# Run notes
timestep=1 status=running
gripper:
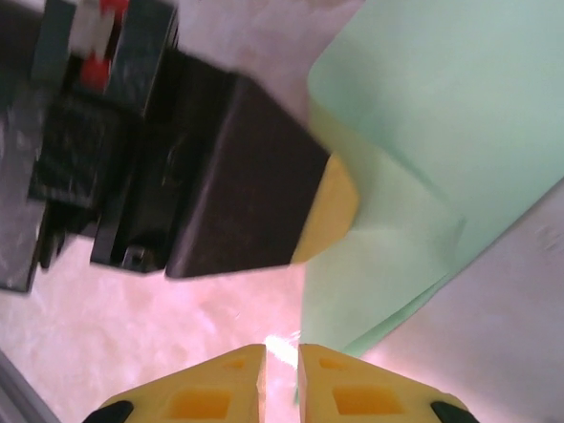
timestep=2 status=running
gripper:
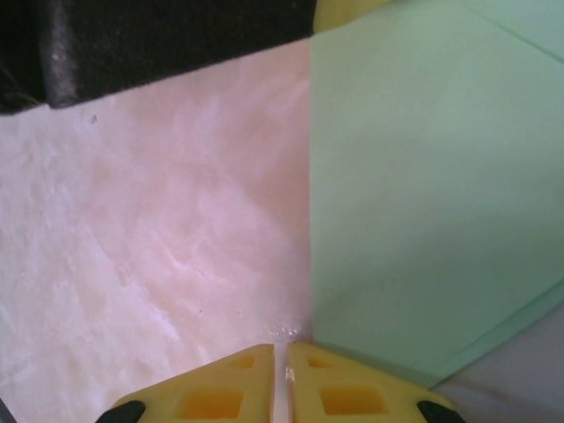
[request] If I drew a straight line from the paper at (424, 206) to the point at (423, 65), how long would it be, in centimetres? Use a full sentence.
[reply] The paper at (424, 206) and the point at (423, 65) are 2.8 cm apart.
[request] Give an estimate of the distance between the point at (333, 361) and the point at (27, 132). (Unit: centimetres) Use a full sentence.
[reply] distance from the point at (333, 361) to the point at (27, 132) is roughly 19.7 cm
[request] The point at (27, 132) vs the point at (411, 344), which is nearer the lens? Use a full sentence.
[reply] Of the two, the point at (27, 132) and the point at (411, 344), the one nearest the camera is the point at (411, 344).
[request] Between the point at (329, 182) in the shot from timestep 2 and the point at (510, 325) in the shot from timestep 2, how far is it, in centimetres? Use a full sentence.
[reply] From the point at (510, 325) in the shot from timestep 2 to the point at (329, 182) in the shot from timestep 2 it is 4.6 cm.
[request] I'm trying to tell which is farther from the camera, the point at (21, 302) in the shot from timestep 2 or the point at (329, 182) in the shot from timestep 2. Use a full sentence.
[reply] Between the point at (21, 302) in the shot from timestep 2 and the point at (329, 182) in the shot from timestep 2, the one lying at greater depth is the point at (21, 302) in the shot from timestep 2.
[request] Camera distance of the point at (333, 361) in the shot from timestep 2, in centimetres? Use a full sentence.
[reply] By my estimate, the point at (333, 361) in the shot from timestep 2 is 7.8 cm from the camera.
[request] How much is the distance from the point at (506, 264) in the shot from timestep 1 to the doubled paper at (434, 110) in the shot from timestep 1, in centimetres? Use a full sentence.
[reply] The Euclidean distance from the point at (506, 264) in the shot from timestep 1 to the doubled paper at (434, 110) in the shot from timestep 1 measures 5.8 cm.
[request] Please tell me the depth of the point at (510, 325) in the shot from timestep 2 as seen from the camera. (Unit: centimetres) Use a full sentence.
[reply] The photo places the point at (510, 325) in the shot from timestep 2 at a depth of 6.6 cm.
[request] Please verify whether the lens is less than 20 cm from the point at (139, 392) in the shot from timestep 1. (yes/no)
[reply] Yes.
